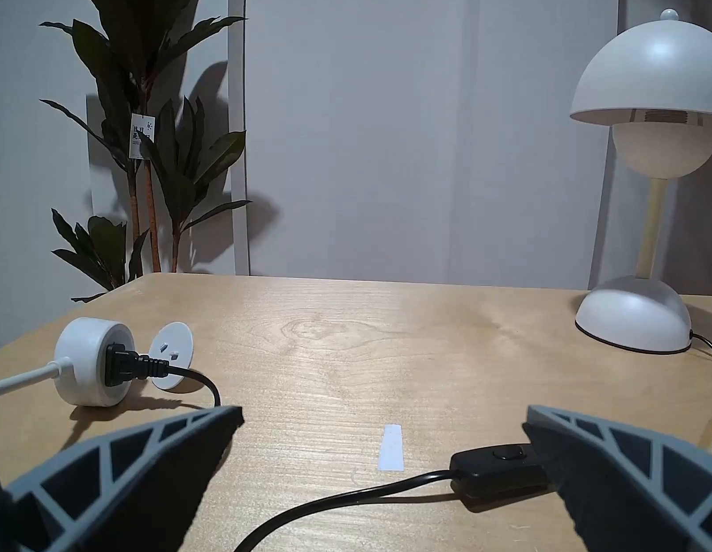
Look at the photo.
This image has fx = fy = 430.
Prompt: How far off is pixel (x=264, y=538) from whoever took this picture, in metres? No need to be exact. Number only.
Response: 0.2

Prompt: Please report the distance between the lens and pixel (x=525, y=84). Answer in metres. No need to be exact. Number only.
Response: 1.4

Prompt: ok so pixel (x=55, y=164) and pixel (x=170, y=20), which one is further away from the camera in this shot
Response: pixel (x=55, y=164)

Prompt: Which is at a greater distance from the camera, pixel (x=451, y=109) or pixel (x=678, y=481)?
Response: pixel (x=451, y=109)

